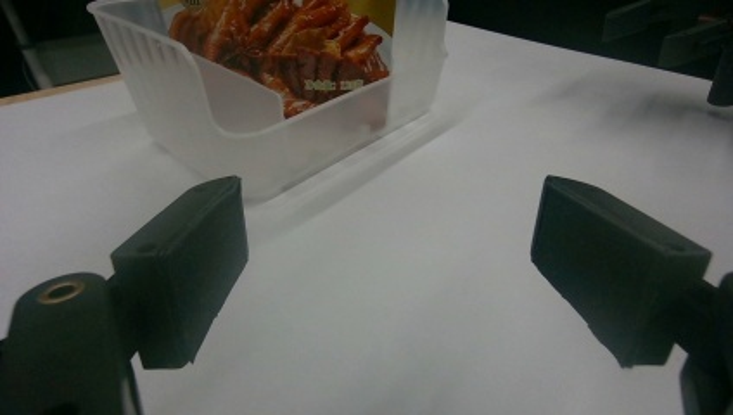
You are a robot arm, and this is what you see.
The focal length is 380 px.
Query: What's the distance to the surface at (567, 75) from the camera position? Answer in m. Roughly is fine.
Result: Approx. 0.47 meters
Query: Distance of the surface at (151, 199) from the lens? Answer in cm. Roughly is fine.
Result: Approx. 23 centimeters
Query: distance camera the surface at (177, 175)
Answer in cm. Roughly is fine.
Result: Approx. 25 centimeters
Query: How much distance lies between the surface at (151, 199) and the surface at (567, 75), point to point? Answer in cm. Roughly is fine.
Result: Approx. 48 centimeters
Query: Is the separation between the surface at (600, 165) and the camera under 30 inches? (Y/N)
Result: Y
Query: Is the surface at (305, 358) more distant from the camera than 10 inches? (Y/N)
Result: N
